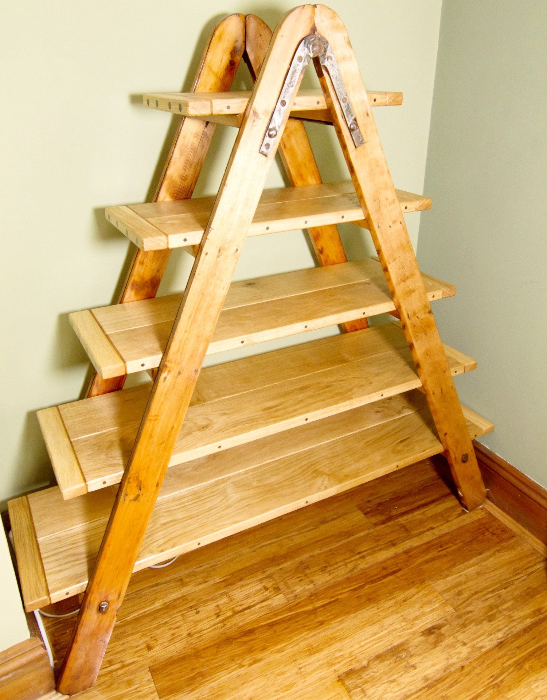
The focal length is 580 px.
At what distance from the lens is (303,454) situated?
1.69m

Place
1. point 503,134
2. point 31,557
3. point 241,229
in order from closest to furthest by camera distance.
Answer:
1. point 241,229
2. point 31,557
3. point 503,134

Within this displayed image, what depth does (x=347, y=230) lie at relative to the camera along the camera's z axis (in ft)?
6.33

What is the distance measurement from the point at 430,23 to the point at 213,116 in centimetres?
91

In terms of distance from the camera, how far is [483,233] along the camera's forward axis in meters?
1.78

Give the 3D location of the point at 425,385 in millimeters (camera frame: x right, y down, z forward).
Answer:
(423, 100, 1624)

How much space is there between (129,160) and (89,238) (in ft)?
0.74

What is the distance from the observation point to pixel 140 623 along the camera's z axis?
154cm

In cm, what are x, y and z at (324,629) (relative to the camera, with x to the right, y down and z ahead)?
(13, 73, 152)

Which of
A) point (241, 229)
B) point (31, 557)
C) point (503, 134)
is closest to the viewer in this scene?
point (241, 229)

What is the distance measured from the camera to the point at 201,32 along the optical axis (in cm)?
145

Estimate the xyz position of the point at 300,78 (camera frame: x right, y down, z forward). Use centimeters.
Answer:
(5, -52, 111)

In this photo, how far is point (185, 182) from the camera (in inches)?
58.2

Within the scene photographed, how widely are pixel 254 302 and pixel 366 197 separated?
383 millimetres

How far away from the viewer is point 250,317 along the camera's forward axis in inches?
54.9

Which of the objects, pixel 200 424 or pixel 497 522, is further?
pixel 497 522

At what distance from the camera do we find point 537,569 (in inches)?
66.7

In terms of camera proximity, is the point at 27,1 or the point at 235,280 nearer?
the point at 27,1

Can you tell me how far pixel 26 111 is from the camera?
1.33 metres

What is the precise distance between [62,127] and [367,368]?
1.00 meters

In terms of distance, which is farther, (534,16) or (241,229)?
(534,16)

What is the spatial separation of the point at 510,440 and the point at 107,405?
124 centimetres

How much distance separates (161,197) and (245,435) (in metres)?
0.63
